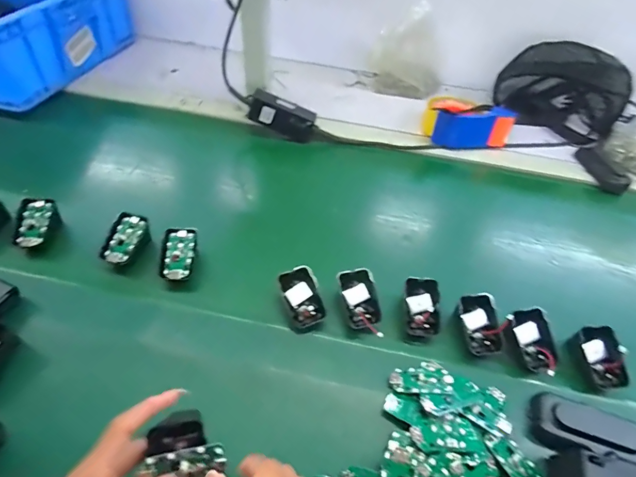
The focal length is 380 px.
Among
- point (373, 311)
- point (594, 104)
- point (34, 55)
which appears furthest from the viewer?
point (594, 104)

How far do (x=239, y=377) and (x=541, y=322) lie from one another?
0.37 metres

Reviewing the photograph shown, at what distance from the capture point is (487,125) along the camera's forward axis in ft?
2.28

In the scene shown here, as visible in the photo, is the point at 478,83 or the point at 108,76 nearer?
the point at 108,76

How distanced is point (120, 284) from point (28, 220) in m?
0.15

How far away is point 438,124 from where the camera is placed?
0.70 meters

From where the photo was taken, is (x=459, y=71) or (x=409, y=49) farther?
(x=459, y=71)

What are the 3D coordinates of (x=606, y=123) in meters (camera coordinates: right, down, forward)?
(0.580, -0.231, 0.769)

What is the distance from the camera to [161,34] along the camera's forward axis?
0.85 m

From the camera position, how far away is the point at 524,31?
0.95m

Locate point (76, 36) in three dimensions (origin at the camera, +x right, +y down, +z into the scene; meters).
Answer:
(-0.480, -0.402, 0.762)

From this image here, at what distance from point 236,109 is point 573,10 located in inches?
32.46

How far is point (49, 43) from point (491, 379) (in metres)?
0.91

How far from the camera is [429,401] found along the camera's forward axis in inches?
15.49

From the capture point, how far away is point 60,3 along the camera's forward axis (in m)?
0.71

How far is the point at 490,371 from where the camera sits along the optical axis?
17.63 inches

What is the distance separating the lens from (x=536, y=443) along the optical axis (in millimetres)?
393

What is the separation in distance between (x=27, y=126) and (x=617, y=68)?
3.756 feet

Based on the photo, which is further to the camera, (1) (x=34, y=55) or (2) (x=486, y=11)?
(2) (x=486, y=11)

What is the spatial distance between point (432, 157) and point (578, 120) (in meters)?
0.35

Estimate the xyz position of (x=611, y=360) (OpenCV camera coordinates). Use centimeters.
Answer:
(33.4, 13.9, 43.6)

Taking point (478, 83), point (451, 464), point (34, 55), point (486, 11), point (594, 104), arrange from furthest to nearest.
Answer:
point (478, 83) > point (486, 11) > point (594, 104) > point (34, 55) > point (451, 464)

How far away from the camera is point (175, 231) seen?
49.3 cm
